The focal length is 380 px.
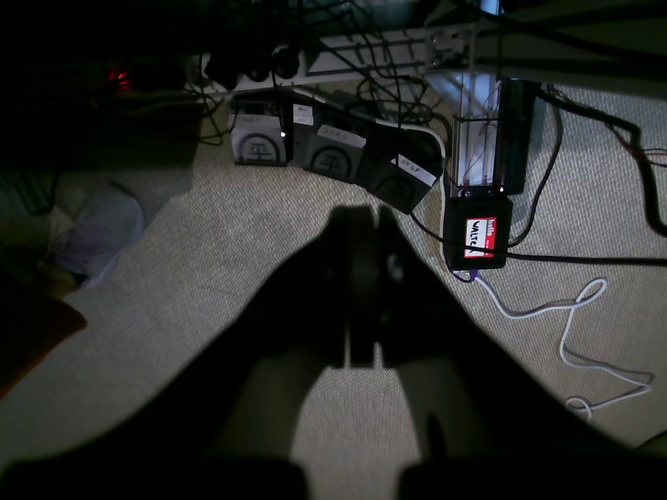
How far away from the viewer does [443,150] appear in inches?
26.00

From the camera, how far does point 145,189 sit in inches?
29.83

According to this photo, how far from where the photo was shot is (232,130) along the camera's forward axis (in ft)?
2.147

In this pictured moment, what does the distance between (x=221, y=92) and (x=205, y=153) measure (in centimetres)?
14.3

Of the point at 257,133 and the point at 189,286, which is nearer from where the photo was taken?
the point at 257,133

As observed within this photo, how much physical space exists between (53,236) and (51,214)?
1.76 inches

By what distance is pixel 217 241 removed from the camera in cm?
79.5

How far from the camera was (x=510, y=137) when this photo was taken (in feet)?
2.007

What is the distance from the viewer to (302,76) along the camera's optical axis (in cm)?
58.5

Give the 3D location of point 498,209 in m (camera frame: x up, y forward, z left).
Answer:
(0.073, 0.657, -0.295)

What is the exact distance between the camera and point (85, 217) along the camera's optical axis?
749 mm

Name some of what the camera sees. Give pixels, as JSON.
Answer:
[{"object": "thin white cable", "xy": [570, 324]}]

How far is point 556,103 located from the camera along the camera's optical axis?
2.138 ft

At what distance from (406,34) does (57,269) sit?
0.747 meters

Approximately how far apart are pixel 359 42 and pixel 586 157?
0.474m

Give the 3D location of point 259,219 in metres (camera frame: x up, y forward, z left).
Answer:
(0.061, 0.763, 0.145)

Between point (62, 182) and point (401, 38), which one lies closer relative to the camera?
point (401, 38)
